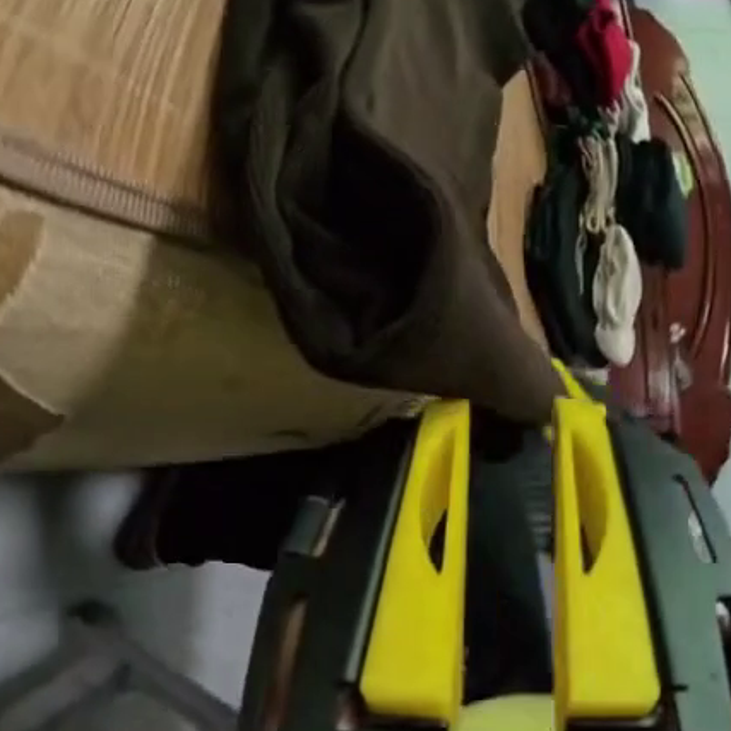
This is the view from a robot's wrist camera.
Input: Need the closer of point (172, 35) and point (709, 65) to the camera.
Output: point (172, 35)
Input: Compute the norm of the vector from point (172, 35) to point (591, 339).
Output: 109 cm
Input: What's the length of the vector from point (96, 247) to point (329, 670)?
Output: 16 cm
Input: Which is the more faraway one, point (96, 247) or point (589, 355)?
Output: point (589, 355)
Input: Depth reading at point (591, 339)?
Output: 106 cm
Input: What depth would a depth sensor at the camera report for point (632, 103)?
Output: 118 cm
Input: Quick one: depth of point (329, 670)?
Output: 6 cm
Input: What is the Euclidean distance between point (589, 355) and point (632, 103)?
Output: 79 cm
